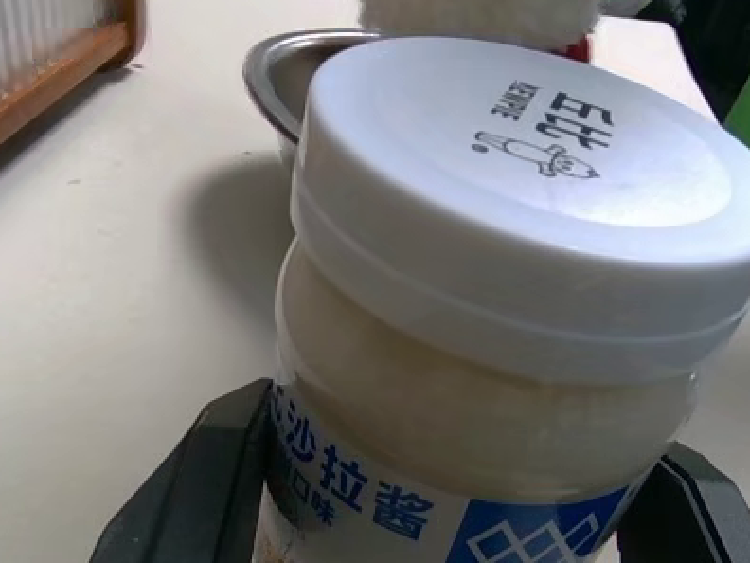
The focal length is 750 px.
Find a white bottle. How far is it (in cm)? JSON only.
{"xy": [533, 239], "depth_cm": 6.2}
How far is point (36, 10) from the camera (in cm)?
26.2
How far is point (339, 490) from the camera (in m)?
0.088
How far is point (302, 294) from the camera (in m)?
0.080
